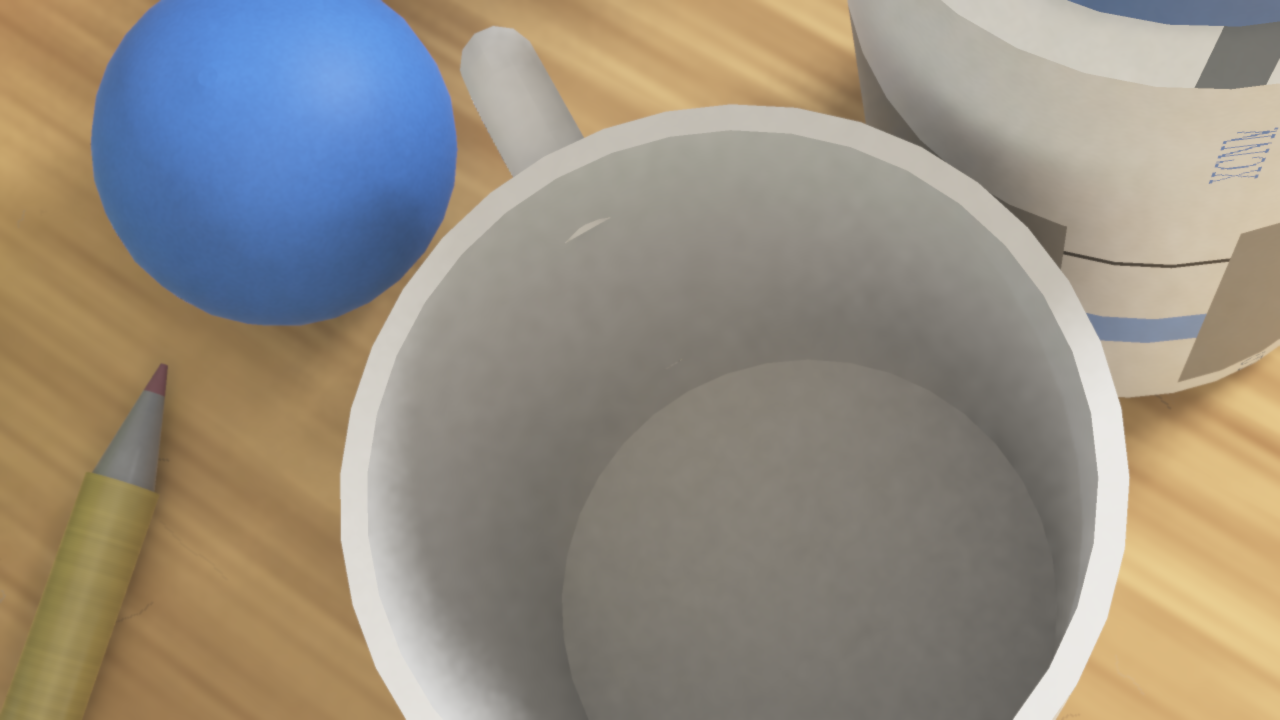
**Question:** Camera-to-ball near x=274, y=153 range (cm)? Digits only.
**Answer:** 27.2

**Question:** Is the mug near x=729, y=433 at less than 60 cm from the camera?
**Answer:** yes

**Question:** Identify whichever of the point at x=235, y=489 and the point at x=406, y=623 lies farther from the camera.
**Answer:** point at x=235, y=489

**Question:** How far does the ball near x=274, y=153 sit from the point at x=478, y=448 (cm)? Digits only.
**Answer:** 6.0

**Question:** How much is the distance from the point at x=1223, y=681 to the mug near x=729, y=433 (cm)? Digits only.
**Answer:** 8.3

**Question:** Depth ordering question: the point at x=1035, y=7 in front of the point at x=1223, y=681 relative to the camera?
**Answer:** yes

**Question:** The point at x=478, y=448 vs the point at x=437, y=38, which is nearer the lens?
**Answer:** point at x=478, y=448

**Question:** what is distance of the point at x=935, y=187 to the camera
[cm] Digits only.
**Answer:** 20.1

